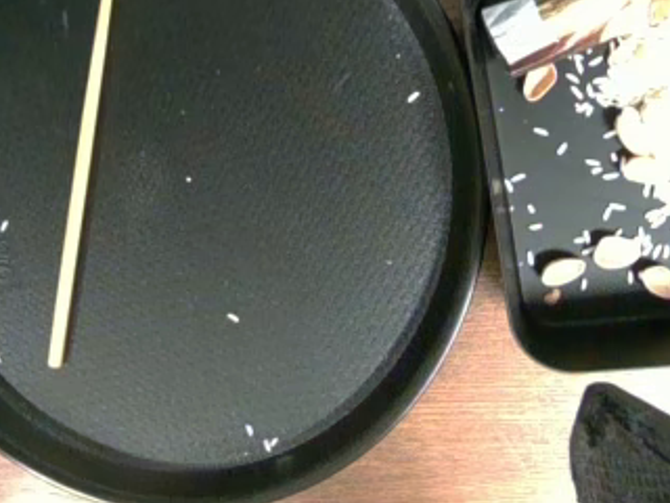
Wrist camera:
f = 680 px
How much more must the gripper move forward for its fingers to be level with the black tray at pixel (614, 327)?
approximately 18.6 centimeters

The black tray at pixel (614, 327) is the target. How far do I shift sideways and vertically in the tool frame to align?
right 17.0 centimeters; down 12.9 centimeters

